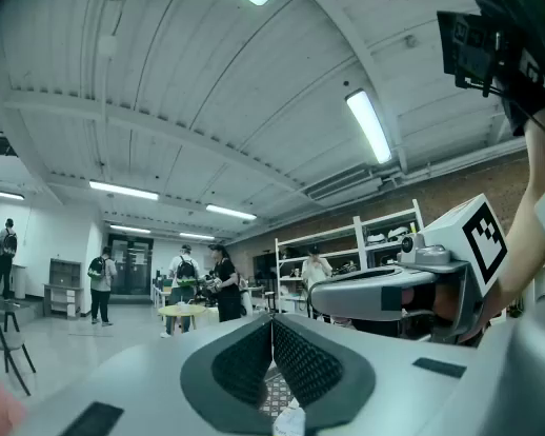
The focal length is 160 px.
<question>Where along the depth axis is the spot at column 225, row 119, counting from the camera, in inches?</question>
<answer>71</answer>
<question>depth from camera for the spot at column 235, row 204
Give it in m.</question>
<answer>4.09</answer>
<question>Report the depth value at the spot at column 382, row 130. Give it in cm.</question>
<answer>148</answer>
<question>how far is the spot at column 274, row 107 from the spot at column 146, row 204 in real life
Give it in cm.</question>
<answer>387</answer>
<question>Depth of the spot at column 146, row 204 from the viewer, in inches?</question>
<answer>138</answer>
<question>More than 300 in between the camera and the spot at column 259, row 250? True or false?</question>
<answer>False.</answer>
